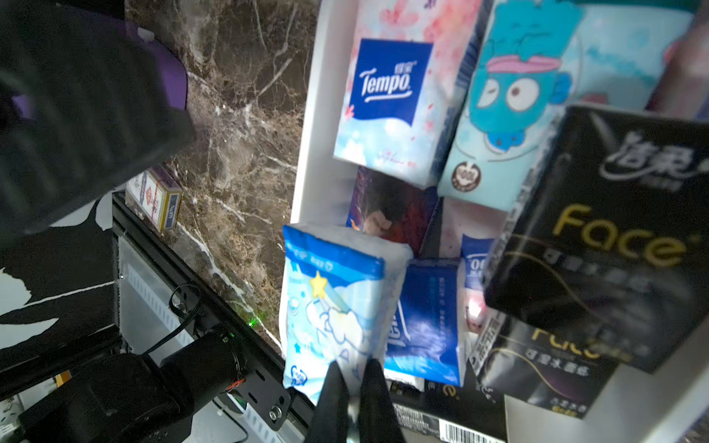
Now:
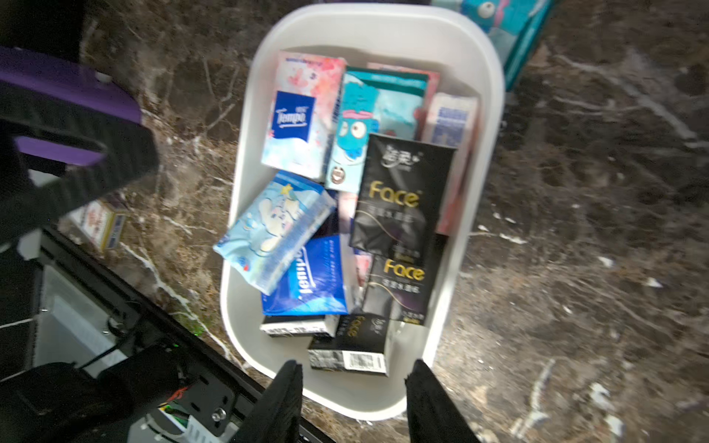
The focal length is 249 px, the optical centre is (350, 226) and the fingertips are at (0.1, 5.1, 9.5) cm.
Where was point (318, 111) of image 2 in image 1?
[434, 68]
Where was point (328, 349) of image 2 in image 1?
[415, 408]
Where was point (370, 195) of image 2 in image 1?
[554, 231]
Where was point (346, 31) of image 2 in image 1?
out of view
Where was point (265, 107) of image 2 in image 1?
[342, 66]
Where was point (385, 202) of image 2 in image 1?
[589, 247]
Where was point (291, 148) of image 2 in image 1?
[383, 134]
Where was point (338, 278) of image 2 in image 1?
[449, 336]
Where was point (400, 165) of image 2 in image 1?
[653, 176]
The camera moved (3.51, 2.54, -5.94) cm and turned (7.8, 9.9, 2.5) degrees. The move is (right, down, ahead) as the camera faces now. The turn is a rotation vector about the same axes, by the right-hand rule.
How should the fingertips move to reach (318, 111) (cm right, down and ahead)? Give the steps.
Same point in image 1: (434, 68)
Lens distortion: small
With the camera's turn undone = (434, 68) rotated by (-7.8, -9.9, -2.5) degrees = (379, 115)
Shift in x = 379 − 318 = 61 px
Pixels from centre = 379 − 350 = 29 px
Depth = (focal length × move right − pixels from centre × move ahead) / shift = (249 × 3.51 − 29 × (-5.94)) / 61 = (873.99 − (-172.26)) / 61 = 1046.25 / 61 = 17.2 cm
Right of the camera ≈ -2.2 cm
Down from the camera ≈ -7.4 cm
Offset = (right, down, depth) − fingertips = (-2.2, -7.4, 17.2) − (0.1, 5.1, 9.5) = (-2.3, -12.5, 7.7) cm
Between the fingers? no
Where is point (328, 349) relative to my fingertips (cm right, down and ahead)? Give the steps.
Same point in image 1: (415, 408)
Lens distortion: small
With the camera's turn undone = (415, 408) rotated by (-7.8, -9.9, -2.5) degrees = (385, 456)
Shift in y = 456 − 349 = 107 px
Pixels from centre = 456 − 226 = 230 px
Depth = (focal length × move down − pixels from centre × move ahead) / shift = (249 × 2.54 − 230 × (-5.94)) / 107 = (632.46 − (-1366.2)) / 107 = 1998.66 / 107 = 18.7 cm
Right of the camera ≈ -1.7 cm
Down from the camera ≈ 8.6 cm
Offset = (right, down, depth) − fingertips = (-1.7, 8.6, 18.7) − (0.1, 5.1, 9.5) = (-1.8, 3.5, 9.2) cm
Between the fingers? no
